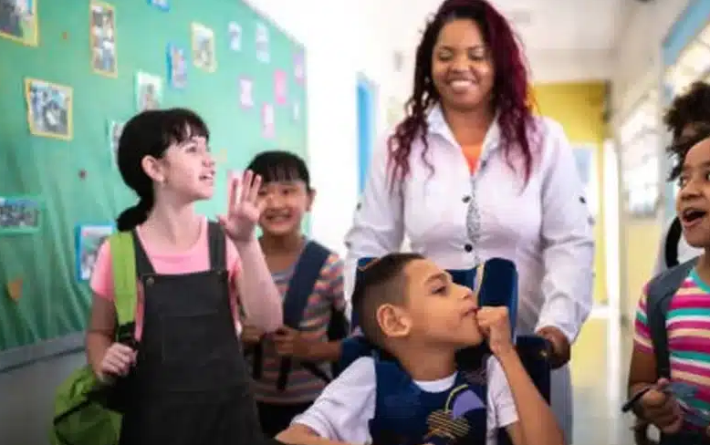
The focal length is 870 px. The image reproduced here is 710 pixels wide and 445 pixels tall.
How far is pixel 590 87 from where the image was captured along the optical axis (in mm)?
11184

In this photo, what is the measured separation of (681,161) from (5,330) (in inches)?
62.7

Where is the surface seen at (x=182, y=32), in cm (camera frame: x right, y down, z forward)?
(-61, -68, 314)

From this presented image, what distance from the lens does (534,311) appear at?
6.26 ft

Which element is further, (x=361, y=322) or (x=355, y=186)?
(x=355, y=186)

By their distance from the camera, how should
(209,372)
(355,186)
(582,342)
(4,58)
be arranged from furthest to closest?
(582,342) > (355,186) > (4,58) > (209,372)

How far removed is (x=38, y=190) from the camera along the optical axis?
227cm

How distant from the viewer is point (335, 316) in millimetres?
2458

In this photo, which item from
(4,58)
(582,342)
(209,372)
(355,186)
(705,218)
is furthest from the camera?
(582,342)

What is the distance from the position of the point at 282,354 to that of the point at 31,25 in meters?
1.05

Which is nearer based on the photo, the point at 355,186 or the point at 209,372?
the point at 209,372

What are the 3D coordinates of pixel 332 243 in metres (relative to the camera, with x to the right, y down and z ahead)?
(-0.14, 0.13, 5.32)

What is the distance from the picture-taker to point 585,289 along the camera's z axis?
5.92 ft

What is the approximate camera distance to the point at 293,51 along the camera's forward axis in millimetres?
4481

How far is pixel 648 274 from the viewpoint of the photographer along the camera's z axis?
22.6 feet

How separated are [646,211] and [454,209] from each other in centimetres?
559

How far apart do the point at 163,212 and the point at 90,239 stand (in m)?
0.76

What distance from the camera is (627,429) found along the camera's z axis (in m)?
4.40

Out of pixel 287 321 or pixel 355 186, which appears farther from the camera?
pixel 355 186

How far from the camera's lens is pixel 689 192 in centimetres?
148

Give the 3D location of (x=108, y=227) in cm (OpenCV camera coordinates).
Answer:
(-73, 2, 261)

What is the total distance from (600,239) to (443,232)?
31.8 ft

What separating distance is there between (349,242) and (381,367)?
537 millimetres
